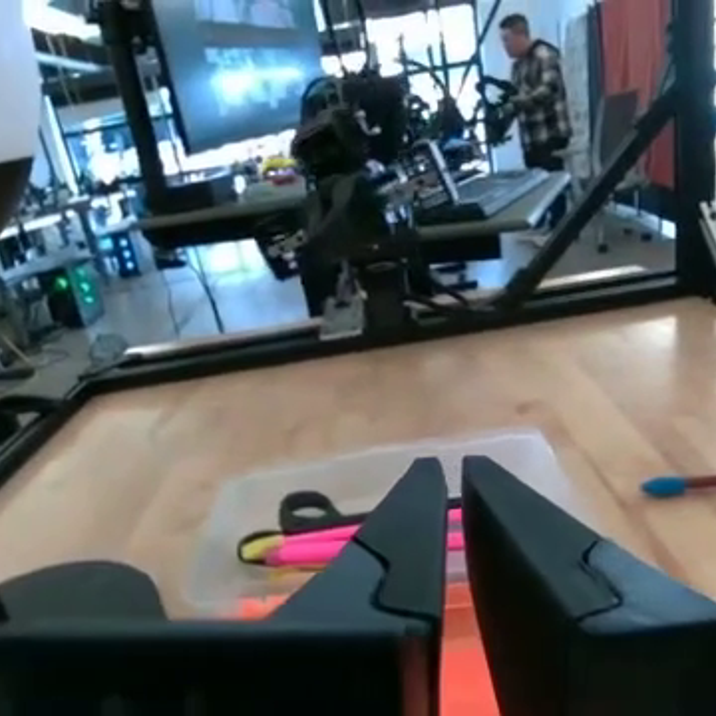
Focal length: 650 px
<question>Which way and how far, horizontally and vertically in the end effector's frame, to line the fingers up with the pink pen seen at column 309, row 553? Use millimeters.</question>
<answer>left by 55 mm, down by 170 mm</answer>
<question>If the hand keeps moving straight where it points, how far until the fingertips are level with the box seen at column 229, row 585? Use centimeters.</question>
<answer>roughly 20 cm</answer>
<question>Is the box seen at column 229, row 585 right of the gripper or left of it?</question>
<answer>left</answer>
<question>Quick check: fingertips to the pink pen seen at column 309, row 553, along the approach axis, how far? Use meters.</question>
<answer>roughly 0.21 m</answer>
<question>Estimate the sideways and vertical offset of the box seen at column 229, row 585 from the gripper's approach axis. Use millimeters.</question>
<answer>left by 100 mm, down by 187 mm</answer>
